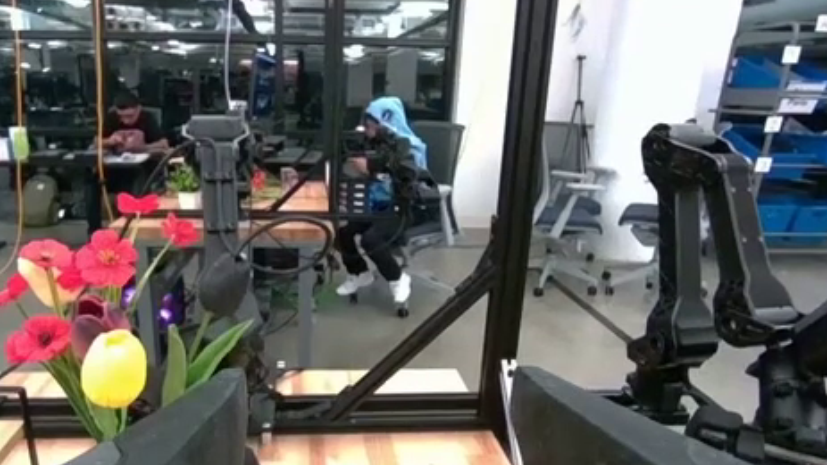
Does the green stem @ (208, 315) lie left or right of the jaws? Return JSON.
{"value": "left"}
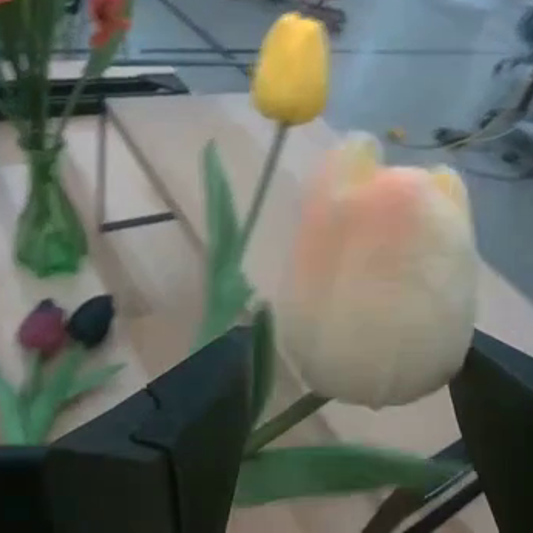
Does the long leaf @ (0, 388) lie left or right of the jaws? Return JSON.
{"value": "left"}
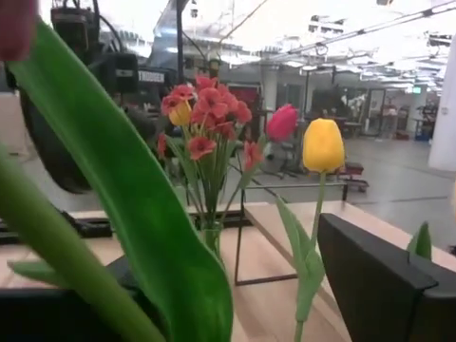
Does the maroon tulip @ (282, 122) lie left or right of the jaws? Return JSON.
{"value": "right"}
